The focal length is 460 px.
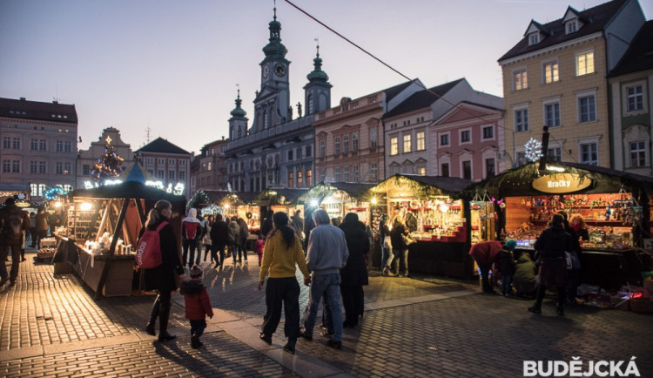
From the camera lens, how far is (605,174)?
396 inches

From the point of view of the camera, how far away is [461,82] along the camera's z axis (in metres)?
35.7

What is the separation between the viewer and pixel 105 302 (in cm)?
885

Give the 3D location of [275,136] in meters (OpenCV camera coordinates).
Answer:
(-5.73, -5.93, 52.09)

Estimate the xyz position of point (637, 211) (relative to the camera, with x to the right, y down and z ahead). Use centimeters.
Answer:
(648, 46, 964)

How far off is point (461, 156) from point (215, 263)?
827 inches

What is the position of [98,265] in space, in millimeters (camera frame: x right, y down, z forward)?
(-4686, 1568, 9523)

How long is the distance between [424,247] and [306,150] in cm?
3512

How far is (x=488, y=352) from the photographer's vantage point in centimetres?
588

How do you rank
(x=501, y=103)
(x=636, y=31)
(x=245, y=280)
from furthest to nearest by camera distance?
(x=501, y=103) → (x=636, y=31) → (x=245, y=280)

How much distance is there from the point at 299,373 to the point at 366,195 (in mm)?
10983

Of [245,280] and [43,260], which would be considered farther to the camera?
[43,260]

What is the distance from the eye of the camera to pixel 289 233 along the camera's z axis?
234 inches

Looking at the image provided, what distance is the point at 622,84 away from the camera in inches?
949

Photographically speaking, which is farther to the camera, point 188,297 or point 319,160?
point 319,160

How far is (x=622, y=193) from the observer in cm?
1010

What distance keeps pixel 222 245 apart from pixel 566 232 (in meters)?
9.62

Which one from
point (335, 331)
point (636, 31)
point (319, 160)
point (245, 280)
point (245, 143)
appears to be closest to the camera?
point (335, 331)

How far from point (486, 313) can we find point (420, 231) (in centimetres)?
619

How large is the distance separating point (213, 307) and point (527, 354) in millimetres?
5345

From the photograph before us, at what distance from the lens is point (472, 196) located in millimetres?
12812

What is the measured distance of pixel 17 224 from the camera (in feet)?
35.9
